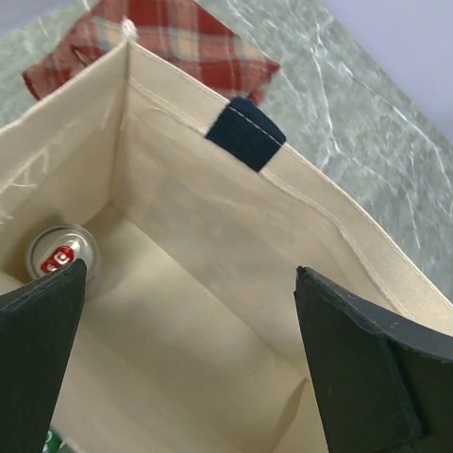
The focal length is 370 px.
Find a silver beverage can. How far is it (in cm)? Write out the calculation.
Position in the image: (66, 243)
Edges: (31, 244), (99, 267)
Size in the image = √((99 - 31)² + (267 - 244)²) = 72 px
Actual size ≈ 5.2 cm
Distance from the camera = focal length × actual size / size in the image = 370 × 5.2 / 72 = 26.7 cm
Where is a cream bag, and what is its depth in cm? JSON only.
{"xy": [188, 362], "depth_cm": 40.1}
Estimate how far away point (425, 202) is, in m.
0.547
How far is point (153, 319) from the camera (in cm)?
40.4
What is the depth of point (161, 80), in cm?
19.7
